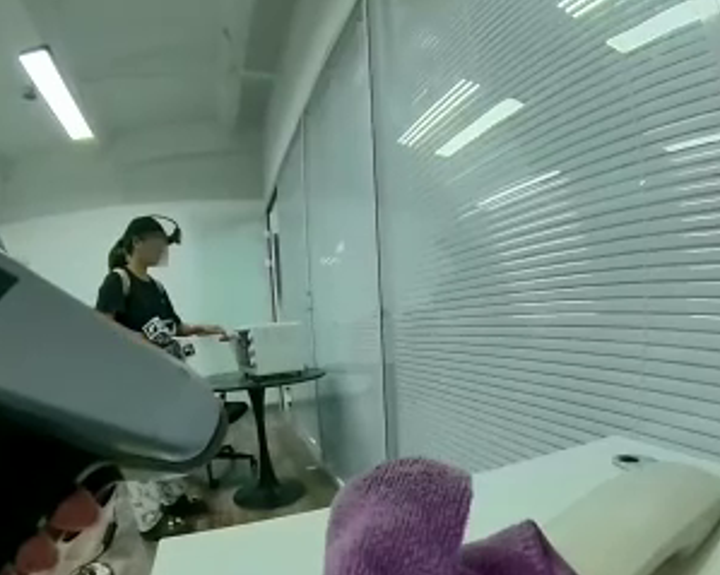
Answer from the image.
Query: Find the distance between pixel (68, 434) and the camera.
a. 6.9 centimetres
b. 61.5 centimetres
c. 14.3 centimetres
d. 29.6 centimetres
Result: a. 6.9 centimetres
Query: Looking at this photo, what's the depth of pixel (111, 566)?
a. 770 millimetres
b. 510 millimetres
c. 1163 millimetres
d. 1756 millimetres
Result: c. 1163 millimetres
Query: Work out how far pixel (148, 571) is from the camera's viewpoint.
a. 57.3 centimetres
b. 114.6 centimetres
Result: b. 114.6 centimetres
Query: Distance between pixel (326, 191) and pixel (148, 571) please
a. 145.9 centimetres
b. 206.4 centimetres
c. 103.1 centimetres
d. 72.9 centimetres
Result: b. 206.4 centimetres
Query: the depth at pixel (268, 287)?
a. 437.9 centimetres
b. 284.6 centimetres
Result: a. 437.9 centimetres
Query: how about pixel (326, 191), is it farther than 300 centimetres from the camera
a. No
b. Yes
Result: a. No
